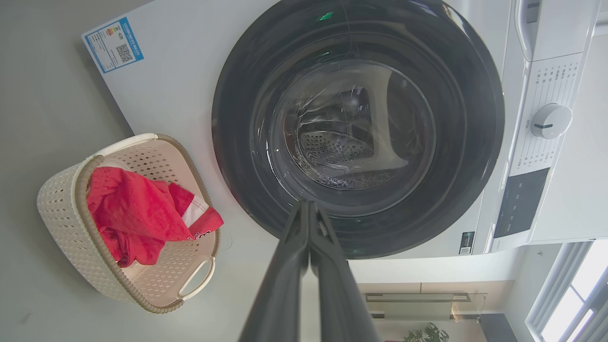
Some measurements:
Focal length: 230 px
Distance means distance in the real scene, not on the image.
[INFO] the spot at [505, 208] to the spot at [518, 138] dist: 128 millimeters
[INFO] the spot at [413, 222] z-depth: 399 millimeters
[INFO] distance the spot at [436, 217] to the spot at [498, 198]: 104 millimeters
